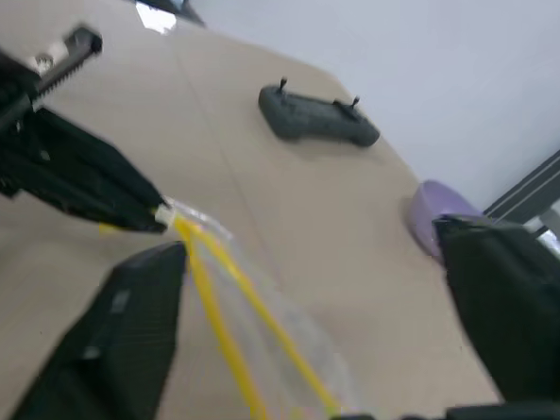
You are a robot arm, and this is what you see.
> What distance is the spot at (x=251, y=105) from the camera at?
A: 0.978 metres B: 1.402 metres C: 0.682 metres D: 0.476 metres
D
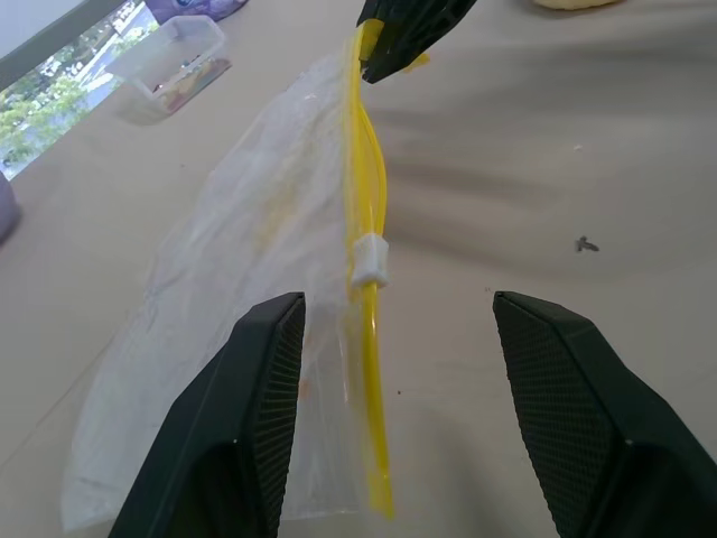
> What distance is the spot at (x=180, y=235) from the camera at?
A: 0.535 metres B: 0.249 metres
B
